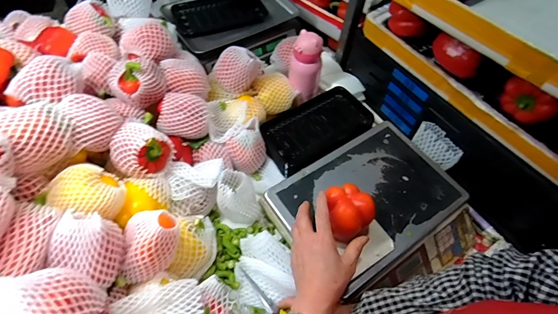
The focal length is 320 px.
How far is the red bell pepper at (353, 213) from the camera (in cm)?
53.8
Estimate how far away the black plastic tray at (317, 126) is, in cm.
73.3
